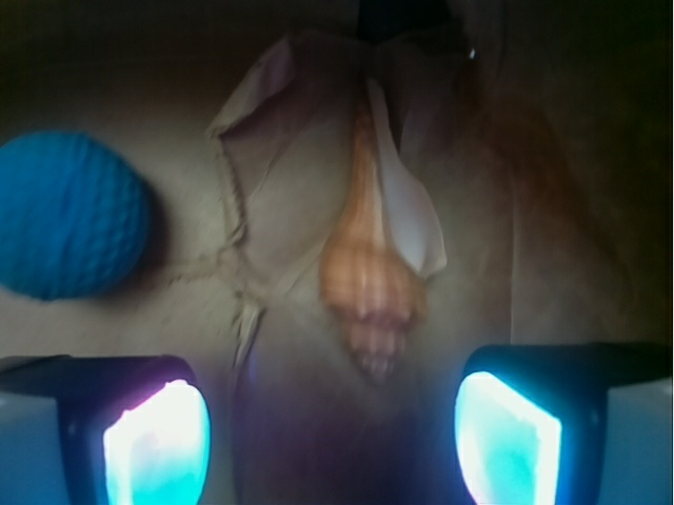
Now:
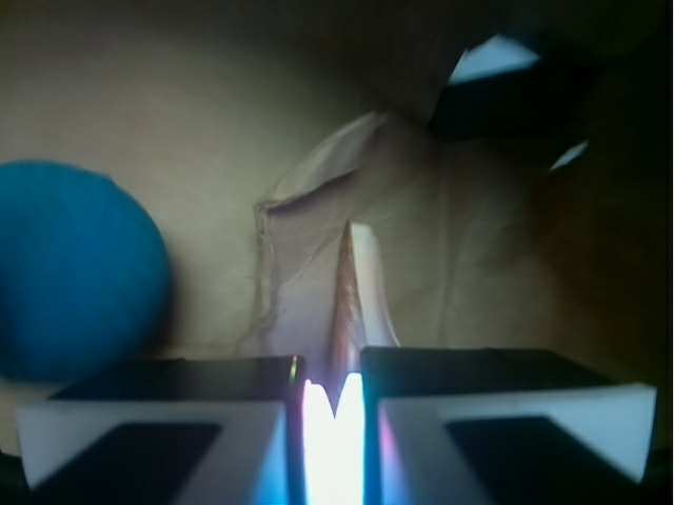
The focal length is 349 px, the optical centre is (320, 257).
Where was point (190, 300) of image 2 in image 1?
[176, 225]
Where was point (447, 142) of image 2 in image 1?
[376, 42]
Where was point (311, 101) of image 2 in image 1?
[244, 34]
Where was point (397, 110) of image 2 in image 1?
[324, 23]
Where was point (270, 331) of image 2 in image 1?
[243, 239]
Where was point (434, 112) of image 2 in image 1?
[359, 16]
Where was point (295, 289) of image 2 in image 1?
[258, 201]
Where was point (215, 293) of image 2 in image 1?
[195, 216]
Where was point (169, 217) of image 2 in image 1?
[145, 162]
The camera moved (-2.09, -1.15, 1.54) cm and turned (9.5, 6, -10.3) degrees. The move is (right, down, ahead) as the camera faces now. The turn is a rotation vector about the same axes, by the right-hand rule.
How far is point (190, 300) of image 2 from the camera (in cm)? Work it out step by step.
Match in image 1: (176, 225)
Lens distortion: small
Without the rotation = (176, 225) rotated by (-9.5, -6, 10.3) degrees = (136, 253)
Parallax in x = 136 - 190 = -54 px
Pixels from centre = 136 - 320 = -184 px
Depth = (focal length × move right - pixels from centre × move ahead) / parallax = (349 × (-2.09) - (-184) × 1.54) / (-54) = (-729.41 - (-283.36)) / (-54) = -446.05 / (-54) = 8.3 cm
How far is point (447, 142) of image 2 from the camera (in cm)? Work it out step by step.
Match in image 1: (376, 42)
Lens distortion: too large to triangulate
Estimated depth ≈ 9.9 cm
